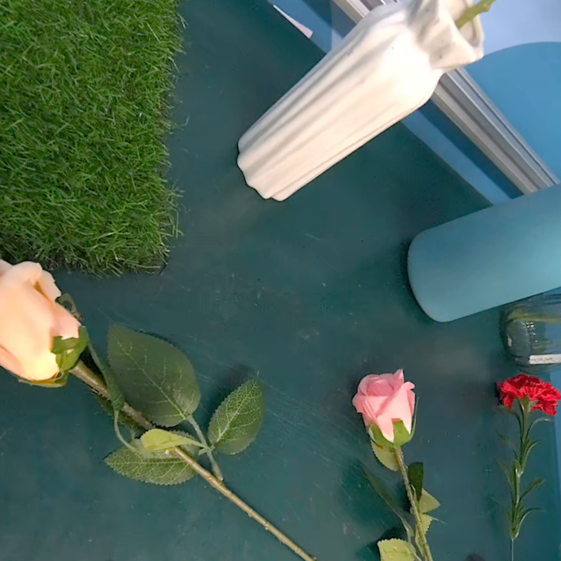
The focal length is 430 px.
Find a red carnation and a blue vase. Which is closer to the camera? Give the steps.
Red carnation: pixel (525, 387), depth ~ 51.5 cm
Blue vase: pixel (551, 239), depth ~ 36.1 cm
Depths: 36.1 < 51.5
Answer: blue vase
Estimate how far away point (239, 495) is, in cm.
29.1
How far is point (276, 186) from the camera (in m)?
0.333
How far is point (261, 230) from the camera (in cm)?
34.0
